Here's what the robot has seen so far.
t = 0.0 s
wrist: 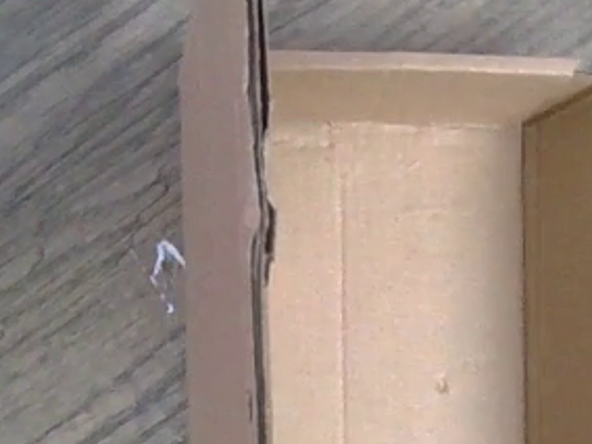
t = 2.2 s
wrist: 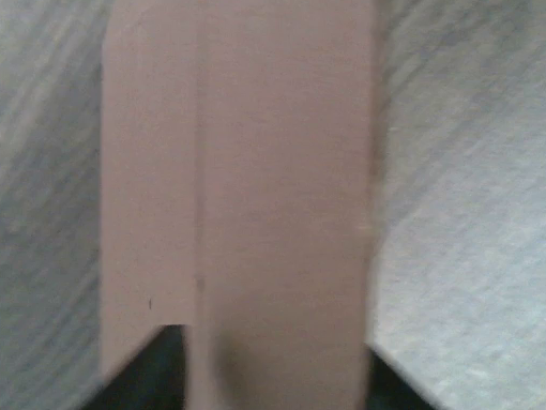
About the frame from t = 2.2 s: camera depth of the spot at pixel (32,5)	9.1 in
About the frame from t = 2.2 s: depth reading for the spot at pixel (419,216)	7.4 in
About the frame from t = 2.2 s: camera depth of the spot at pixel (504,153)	7.0 in
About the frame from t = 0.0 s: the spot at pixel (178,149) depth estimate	10.3 in
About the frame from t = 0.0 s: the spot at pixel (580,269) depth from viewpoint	9.1 in
